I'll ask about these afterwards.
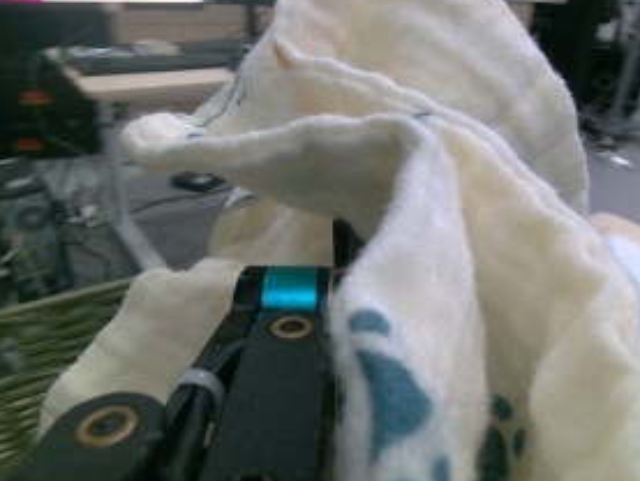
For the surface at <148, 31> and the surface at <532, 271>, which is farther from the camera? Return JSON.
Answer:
{"result": "surface at <148, 31>"}
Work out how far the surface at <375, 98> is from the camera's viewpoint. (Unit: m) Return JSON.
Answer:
{"result_m": 0.10}
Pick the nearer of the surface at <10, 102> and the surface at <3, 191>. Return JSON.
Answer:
{"result": "surface at <3, 191>"}
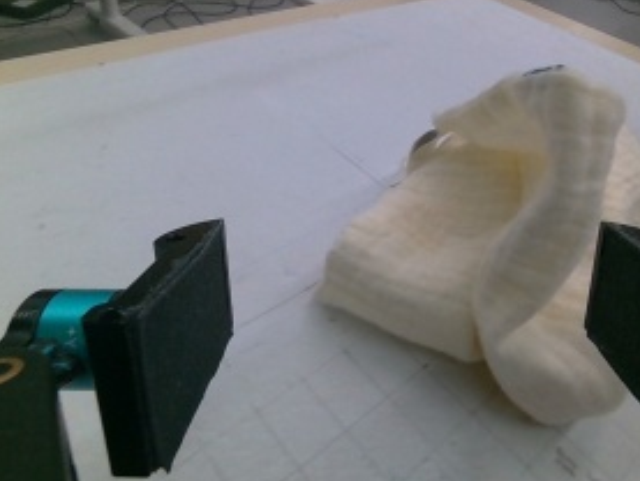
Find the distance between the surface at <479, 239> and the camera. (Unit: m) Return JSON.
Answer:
{"result_m": 0.18}
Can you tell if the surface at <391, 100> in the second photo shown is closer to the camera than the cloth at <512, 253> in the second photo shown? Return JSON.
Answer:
{"result": false}
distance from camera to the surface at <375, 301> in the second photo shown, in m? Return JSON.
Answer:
{"result_m": 0.18}
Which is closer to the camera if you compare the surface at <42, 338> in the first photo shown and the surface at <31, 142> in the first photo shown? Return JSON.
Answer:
{"result": "surface at <42, 338> in the first photo shown"}
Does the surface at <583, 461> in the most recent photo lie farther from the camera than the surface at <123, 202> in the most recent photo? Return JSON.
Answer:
{"result": false}
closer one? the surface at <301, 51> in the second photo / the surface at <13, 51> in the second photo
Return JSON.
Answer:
{"result": "surface at <301, 51> in the second photo"}
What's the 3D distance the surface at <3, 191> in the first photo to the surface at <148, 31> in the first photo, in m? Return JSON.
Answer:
{"result_m": 0.99}
